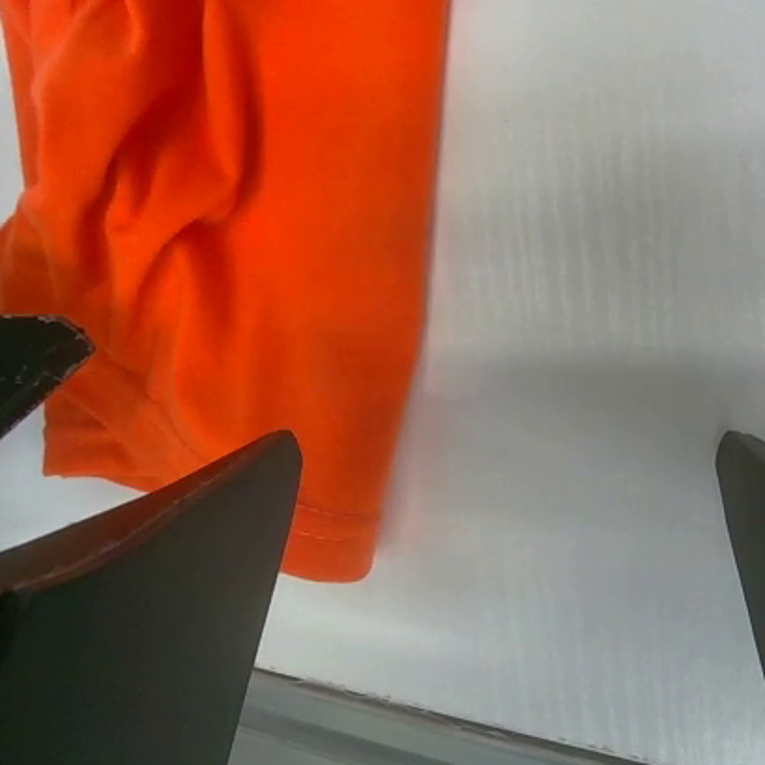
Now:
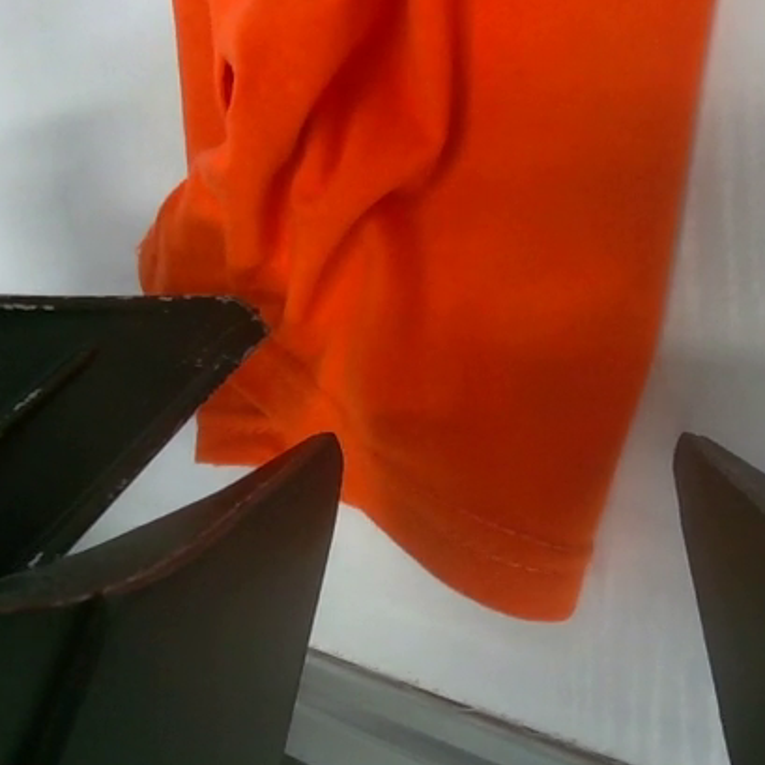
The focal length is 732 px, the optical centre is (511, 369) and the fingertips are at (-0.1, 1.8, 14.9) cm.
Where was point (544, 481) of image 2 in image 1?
[333, 462]
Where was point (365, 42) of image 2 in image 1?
[166, 94]
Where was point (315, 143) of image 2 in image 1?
[123, 181]
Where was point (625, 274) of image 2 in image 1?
[392, 288]
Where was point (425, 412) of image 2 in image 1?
[241, 413]
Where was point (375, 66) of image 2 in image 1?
[177, 114]
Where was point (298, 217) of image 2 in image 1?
[113, 246]
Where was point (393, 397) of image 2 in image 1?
[213, 402]
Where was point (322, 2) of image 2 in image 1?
[120, 63]
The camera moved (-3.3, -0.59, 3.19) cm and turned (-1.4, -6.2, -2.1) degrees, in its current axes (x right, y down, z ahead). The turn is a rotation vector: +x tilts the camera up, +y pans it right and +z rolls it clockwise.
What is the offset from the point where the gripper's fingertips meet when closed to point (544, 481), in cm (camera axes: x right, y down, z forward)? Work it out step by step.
In image 1: (333, 462)
Lens distortion: small
Without the rotation = (333, 462) rotated by (1.4, 6.2, 2.1) degrees = (413, 437)
Shift in x = 413 - 544 = -131 px
Pixels from centre = 413 - 511 = -98 px
Depth = (focal length × move right - pixels from centre × move ahead) / shift = (732 × (-3.3) - (-98) × 3.19) / (-131) = (-2415.6 - (-312.62)) / (-131) = -2102.98 / (-131) = 16.1 cm
Right of the camera = (x - centre x) × depth / focal length = (544 - 511) × 16.1 / 732 = 0.7 cm
Down from the camera = (y - centre y) × depth / focal length = (481 - 369) × 16.1 / 732 = 2.5 cm
From the fingertips = (right, down, depth) - fingertips = (0.7, 2.5, 16.1) - (-0.1, 1.8, 14.9) = (0.8, 0.7, 1.2) cm
Between the fingers? maybe
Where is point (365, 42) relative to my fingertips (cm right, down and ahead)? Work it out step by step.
In image 1: (166, 94)
Lens distortion: small
Without the rotation = (166, 94) rotated by (1.4, 6.2, 2.1) degrees = (266, 75)
Shift in x = 266 - 365 = -99 px
Pixels from centre = 266 - 511 = -245 px
Depth = (focal length × move right - pixels from centre × move ahead) / shift = (732 × (-3.3) - (-245) × 3.19) / (-99) = (-2415.6 - (-781.55)) / (-99) = -1634.05 / (-99) = 16.5 cm
Right of the camera = (x - centre x) × depth / focal length = (365 - 511) × 16.5 / 732 = -3.3 cm
Down from the camera = (y - centre y) × depth / focal length = (42 - 369) × 16.5 / 732 = -7.4 cm
From the fingertips = (right, down, depth) - fingertips = (-3.3, -7.4, 16.5) - (-0.1, 1.8, 14.9) = (-3.2, -9.2, 1.6) cm
Between the fingers? no
